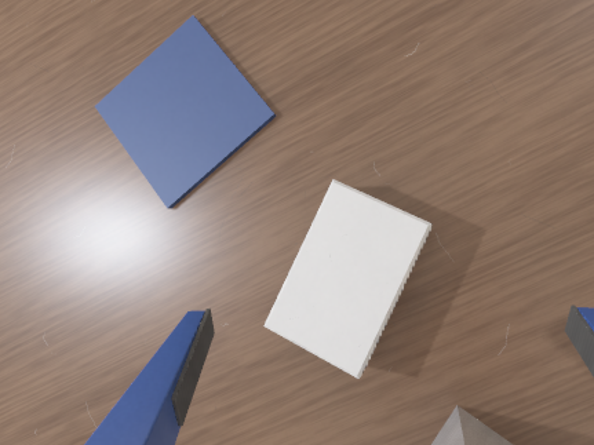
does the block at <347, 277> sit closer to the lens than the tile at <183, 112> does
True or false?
true
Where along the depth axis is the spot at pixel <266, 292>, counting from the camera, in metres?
roughly 0.20 m
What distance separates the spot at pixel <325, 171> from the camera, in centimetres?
roughly 19 cm
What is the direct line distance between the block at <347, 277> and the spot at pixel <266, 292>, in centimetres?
roughly 4 cm
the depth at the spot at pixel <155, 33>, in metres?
roughly 0.22 m
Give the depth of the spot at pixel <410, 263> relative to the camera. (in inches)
roughly 6 in
